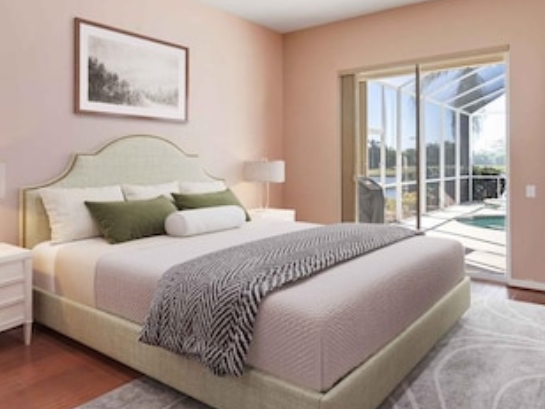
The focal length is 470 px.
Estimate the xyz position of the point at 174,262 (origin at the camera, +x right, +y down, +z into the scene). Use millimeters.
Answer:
(-574, 323, 2673)

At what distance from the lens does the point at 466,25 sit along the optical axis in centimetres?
484

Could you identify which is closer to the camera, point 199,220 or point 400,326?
point 400,326

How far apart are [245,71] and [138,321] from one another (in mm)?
3724

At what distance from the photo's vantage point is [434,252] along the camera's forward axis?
3.20 metres

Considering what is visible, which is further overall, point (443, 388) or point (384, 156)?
point (384, 156)

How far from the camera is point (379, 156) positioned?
589cm

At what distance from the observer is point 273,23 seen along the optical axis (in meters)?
5.70

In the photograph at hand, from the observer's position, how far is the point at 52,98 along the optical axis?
3463mm

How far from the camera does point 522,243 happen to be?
4.81 m

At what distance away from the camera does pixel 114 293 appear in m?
2.68

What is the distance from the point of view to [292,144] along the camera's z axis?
20.4 feet

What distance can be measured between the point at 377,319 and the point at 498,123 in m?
3.47

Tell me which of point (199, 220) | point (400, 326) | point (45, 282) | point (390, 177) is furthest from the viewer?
point (390, 177)

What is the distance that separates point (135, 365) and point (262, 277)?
947 mm

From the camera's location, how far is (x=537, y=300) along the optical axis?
4448 mm

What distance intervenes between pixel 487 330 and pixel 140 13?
12.5 ft

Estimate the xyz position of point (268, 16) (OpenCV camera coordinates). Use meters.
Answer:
(-0.08, -2.22, 5.40)

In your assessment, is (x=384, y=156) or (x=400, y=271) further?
(x=384, y=156)

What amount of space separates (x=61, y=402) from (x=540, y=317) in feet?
11.2

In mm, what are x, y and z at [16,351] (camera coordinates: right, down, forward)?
(-1638, 926, 2919)

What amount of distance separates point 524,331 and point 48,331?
3.31 m

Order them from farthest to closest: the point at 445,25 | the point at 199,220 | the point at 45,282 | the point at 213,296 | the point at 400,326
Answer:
the point at 445,25, the point at 199,220, the point at 45,282, the point at 400,326, the point at 213,296
